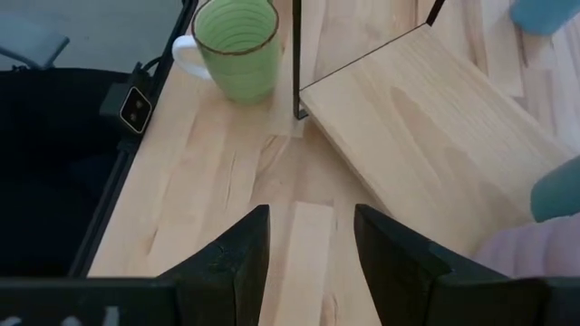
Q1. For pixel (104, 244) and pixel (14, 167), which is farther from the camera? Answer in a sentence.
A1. Pixel (14, 167) is more distant.

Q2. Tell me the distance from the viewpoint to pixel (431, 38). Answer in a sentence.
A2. I'd estimate 358 millimetres.

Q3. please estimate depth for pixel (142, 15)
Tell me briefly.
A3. Roughly 1601 millimetres.

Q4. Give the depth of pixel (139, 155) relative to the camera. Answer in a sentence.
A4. It's roughly 351 millimetres from the lens.

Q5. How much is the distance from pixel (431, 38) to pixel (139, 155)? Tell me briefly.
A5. Estimated: 384 millimetres.

